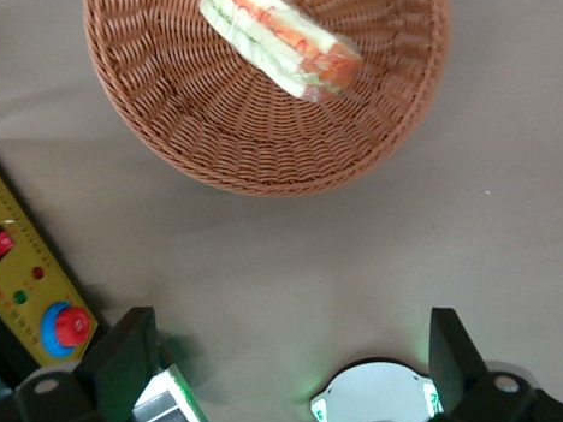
Work out how much the end effector should move sideways and vertically to point at the sandwich.
[A] 2.5cm right, 11.9cm up [B] 2.5cm right, 11.9cm down [C] 2.5cm left, 11.9cm up [D] 2.5cm left, 11.9cm down
C
what's the in-plane offset to the basket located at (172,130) from the tool tip's line
[A] 13.3cm right, 4.0cm down [B] 13.3cm left, 4.0cm up [C] 13.3cm right, 4.0cm up [D] 13.3cm left, 4.0cm down
B
Looking down the gripper's axis, how far ahead of the tips is the yellow control box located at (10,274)?
[A] 14.2cm [B] 27.8cm
B
What distance separates the basket from the camera?
[A] 22.0cm [B] 43.1cm
B
State the lateral offset of the yellow control box with respect to the gripper tips.
[A] 30.1cm right [B] 30.1cm left
B
How far ahead along the tool axis is the sandwich from the TCP?
[A] 19.0cm [B] 28.8cm
A
